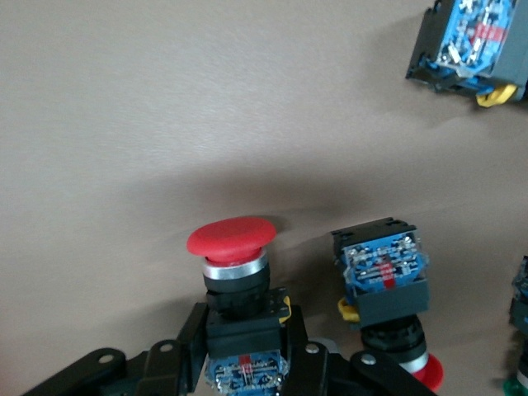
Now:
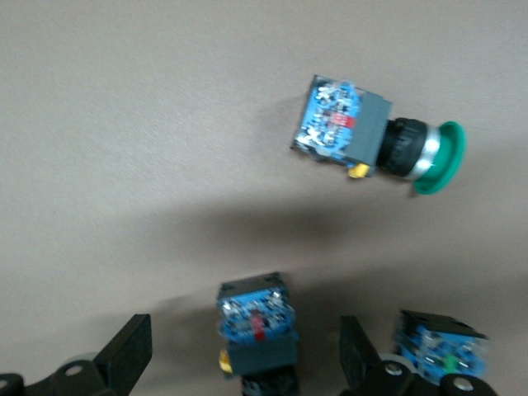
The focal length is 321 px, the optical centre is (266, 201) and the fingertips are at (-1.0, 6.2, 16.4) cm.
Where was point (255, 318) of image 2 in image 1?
[385, 264]
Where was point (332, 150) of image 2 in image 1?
[475, 70]
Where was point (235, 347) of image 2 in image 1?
[363, 295]
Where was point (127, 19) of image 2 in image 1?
out of view
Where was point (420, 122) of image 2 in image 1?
out of view
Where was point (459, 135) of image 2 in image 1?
out of view
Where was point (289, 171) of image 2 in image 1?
[404, 104]
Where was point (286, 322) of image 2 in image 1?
[419, 266]
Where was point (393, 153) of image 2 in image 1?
out of view
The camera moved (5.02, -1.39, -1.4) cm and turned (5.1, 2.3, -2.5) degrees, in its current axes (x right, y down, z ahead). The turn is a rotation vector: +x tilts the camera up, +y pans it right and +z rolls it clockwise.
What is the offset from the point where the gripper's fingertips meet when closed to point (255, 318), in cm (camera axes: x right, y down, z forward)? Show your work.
In image 1: (385, 264)
Lens distortion: small
Corrected for the turn = (385, 264) rotated by (-5.1, -2.3, 2.5) degrees = (370, 298)
Disparity in x = 370 - 255 = 115 px
Pixels from centre = 370 - 266 = 104 px
Depth = (focal length × move right - pixels from centre × move ahead) / disparity = (321 × 5.02 - 104 × (-1.4)) / 115 = (1611.42 - (-145.6)) / 115 = 1757.02 / 115 = 15.3 cm
Right of the camera = (x - centre x) × depth / focal length = (255 - 266) × 15.3 / 321 = -0.5 cm
Down from the camera = (y - centre y) × depth / focal length = (318 - 201) × 15.3 / 321 = 5.6 cm
Offset = (right, down, depth) - fingertips = (-0.5, 5.6, 15.3) - (-1.0, 6.2, 16.4) = (0.5, -0.6, -1.1) cm
Between the fingers? yes
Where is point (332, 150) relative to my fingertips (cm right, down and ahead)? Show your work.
In image 1: (475, 70)
Lens distortion: small
Corrected for the turn = (475, 70) rotated by (-5.1, -2.3, 2.5) degrees = (456, 113)
Disparity in x = 456 - 332 = 124 px
Pixels from centre = 456 - 266 = 190 px
Depth = (focal length × move right - pixels from centre × move ahead) / disparity = (321 × 5.02 - 190 × (-1.4)) / 124 = (1611.42 - (-266)) / 124 = 1877.42 / 124 = 15.1 cm
Right of the camera = (x - centre x) × depth / focal length = (332 - 266) × 15.1 / 321 = 3.1 cm
Down from the camera = (y - centre y) × depth / focal length = (150 - 201) × 15.1 / 321 = -2.4 cm
Offset = (right, down, depth) - fingertips = (3.1, -2.4, 15.1) - (-1.0, 6.2, 16.4) = (4.1, -8.6, -1.3) cm
Between the fingers? no
